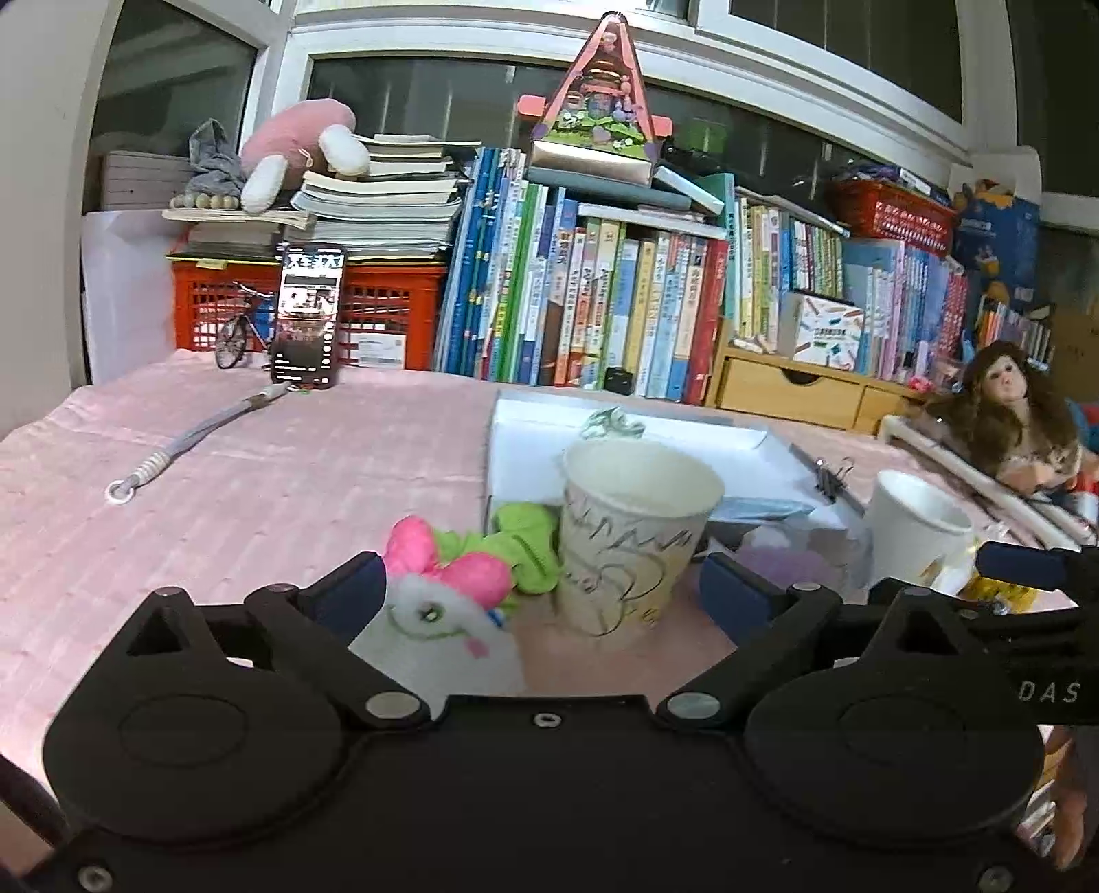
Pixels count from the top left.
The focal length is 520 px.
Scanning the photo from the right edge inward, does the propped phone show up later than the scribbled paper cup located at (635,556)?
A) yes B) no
A
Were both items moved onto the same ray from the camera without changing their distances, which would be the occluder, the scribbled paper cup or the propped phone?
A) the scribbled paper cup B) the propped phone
A
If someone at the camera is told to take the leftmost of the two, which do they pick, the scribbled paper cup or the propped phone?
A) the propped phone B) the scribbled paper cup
A
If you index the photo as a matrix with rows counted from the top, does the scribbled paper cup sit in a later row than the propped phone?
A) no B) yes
B
